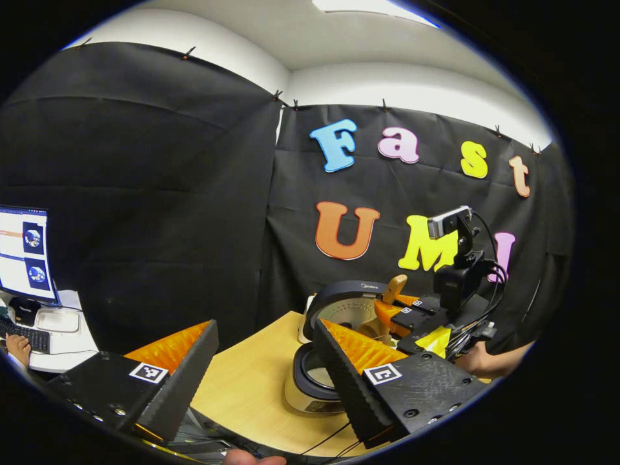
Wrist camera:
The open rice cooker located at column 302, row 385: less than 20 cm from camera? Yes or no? no
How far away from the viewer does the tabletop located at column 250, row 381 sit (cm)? From the lens, the tabletop located at column 250, row 381 is about 38.6 cm away.
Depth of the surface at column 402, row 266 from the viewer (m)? The distance from the camera to the surface at column 402, row 266 is 0.908 m.
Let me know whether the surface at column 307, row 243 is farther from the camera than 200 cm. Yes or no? no
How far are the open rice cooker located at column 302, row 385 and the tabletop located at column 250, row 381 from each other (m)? The estimated distance from the tabletop located at column 250, row 381 to the open rice cooker located at column 302, row 385 is 0.179 m.
